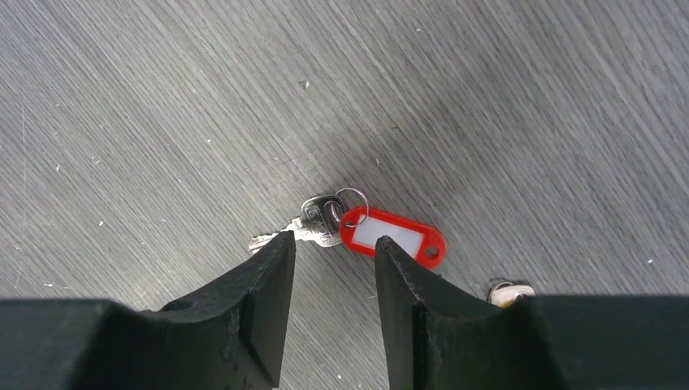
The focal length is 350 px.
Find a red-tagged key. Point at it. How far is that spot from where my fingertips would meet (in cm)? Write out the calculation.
Where the fingertips would meet: pixel (333, 242), depth: about 14.9 cm
Red-tagged key: pixel (414, 236), depth: about 15.7 cm
Ahead = object depth - fingertip depth = 15.7 - 14.9 = 0.8 cm
Right of the fingertips: about 3.6 cm
Down from the fingertips: about -0.2 cm
Straight-line distance = sqrt(ahead^2 + right^2 + down^2) = sqrt(0.8^2 + 3.6^2 + (-0.2)^2) = 3.7 cm
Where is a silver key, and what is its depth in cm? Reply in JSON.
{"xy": [314, 227], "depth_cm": 16.4}
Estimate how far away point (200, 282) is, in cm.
18.3
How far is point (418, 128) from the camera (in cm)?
14.8
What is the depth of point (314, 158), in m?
0.16
